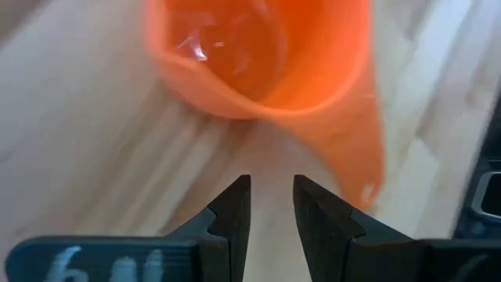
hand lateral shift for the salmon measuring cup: Left 0.6 cm
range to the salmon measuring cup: 13.5 cm
